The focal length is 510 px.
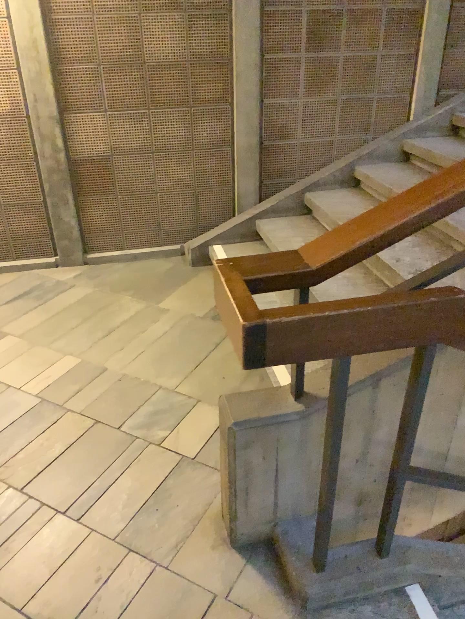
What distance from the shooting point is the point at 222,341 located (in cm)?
257

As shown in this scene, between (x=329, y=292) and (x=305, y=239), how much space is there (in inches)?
28.7

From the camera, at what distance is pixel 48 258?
11.2 feet

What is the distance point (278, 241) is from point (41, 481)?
189 centimetres

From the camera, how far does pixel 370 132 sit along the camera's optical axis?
3.47m

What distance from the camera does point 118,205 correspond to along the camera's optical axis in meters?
3.34

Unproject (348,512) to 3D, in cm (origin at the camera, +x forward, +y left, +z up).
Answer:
(161, -37, -66)

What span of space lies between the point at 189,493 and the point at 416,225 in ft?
3.85

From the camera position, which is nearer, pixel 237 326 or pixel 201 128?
pixel 237 326

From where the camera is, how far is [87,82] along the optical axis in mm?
2969

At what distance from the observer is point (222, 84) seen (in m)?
3.13

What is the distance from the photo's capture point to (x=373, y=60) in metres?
3.25

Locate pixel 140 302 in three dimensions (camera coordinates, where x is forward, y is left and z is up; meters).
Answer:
(2.99, 0.53, 0.00)

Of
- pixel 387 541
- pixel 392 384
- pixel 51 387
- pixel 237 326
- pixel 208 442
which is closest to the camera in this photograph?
pixel 237 326

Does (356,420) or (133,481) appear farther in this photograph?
(133,481)

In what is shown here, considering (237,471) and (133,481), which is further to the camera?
(133,481)

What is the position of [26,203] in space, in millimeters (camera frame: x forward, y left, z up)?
(3211, 1280, 624)

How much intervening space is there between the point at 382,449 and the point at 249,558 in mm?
519

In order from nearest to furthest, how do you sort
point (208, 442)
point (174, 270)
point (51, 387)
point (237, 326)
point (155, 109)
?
point (237, 326)
point (208, 442)
point (51, 387)
point (155, 109)
point (174, 270)

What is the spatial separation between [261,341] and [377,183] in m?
2.45

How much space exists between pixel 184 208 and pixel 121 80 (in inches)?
34.0

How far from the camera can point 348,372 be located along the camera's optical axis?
4.49 ft

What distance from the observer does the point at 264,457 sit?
4.70ft
